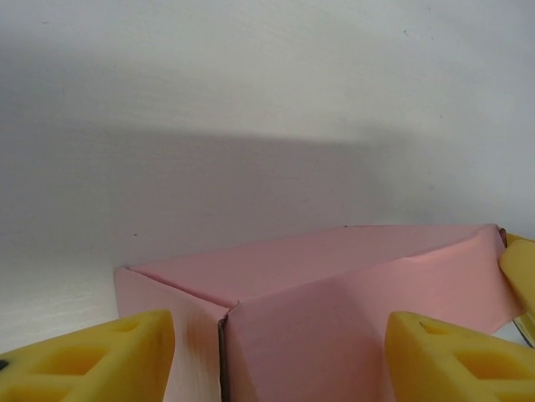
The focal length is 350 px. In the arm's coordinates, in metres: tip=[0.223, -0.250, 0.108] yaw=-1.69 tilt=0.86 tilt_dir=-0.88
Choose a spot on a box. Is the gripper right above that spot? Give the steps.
Box: at (348, 287)
Going straight down, the gripper lands at: (280, 327)
Offset right in the picture ≈ 0.017 m
Offset up in the picture ≈ 0.010 m
Picture right, in the arm's axes = (cos(yaw), sin(yaw)) = (cos(-1.69), sin(-1.69)) = (-0.119, -0.993)
Picture up, in the arm's axes = (-sin(yaw), cos(yaw)) = (0.993, -0.119)
Move = offset right · picture right + offset up · picture up = 0.017 · (-0.119, -0.993) + 0.010 · (0.993, -0.119) = (0.008, -0.018) m
New position = tip + move = (0.223, -0.250) + (0.008, -0.018) = (0.231, -0.268) m
Length of the move = √(0.008² + (-0.018)²) = 0.01970 m
Lined up (within 0.02 m)? 0.01970 < 0.02, so yes
